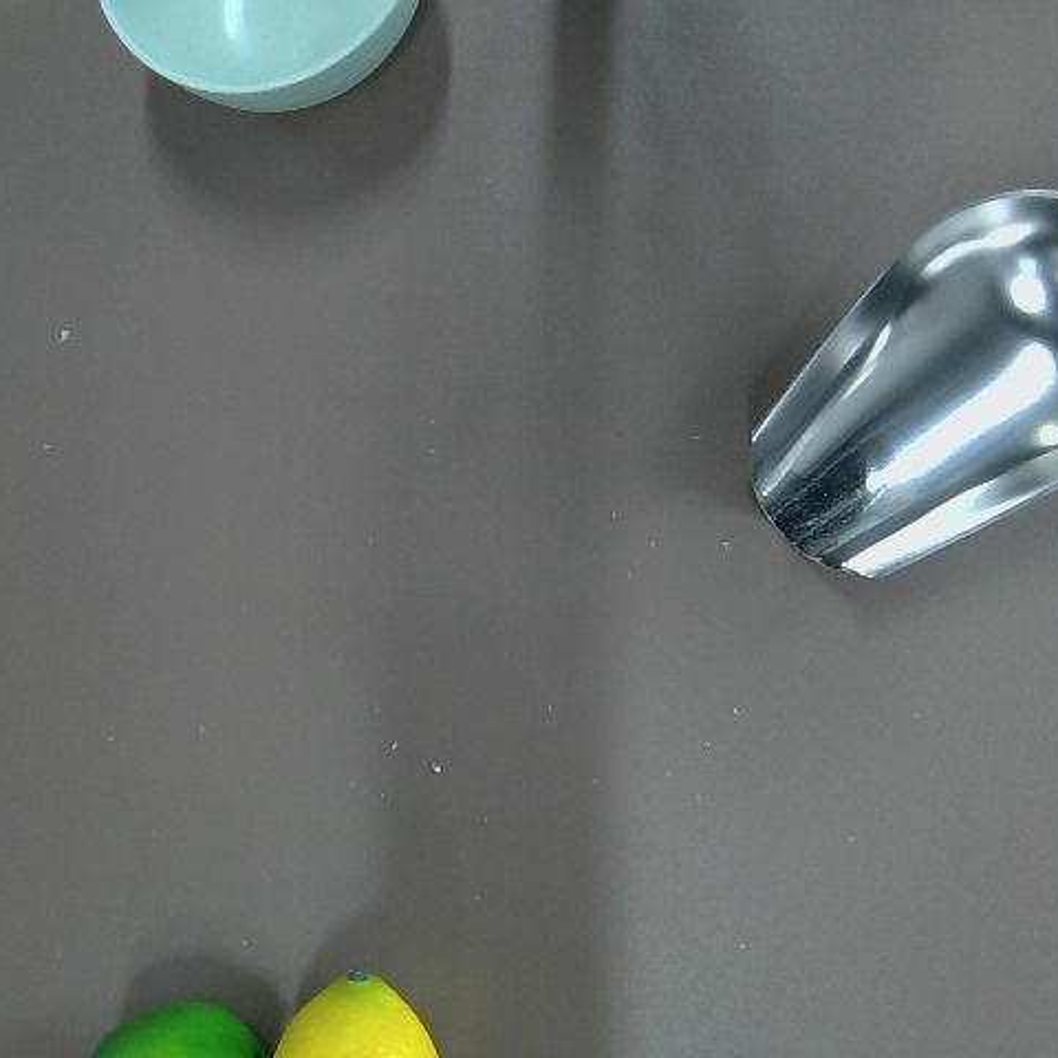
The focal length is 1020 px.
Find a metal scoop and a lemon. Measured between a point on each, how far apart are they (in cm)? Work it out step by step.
Metal scoop: pixel (1012, 351), depth ≈ 35.3 cm
Lemon: pixel (358, 1019), depth ≈ 36.3 cm
Difference in the image plane ≈ 32.9 cm
Depth difference = 36.3 - 35.3 = 1.0 cm
Distance = sqrt(difference in the image plane^2 + depth difference^2) = sqrt(32.9^2 + 1.0^2) = 32.9 cm
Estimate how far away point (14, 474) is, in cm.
44.6
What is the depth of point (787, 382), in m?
0.39
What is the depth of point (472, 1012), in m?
0.40
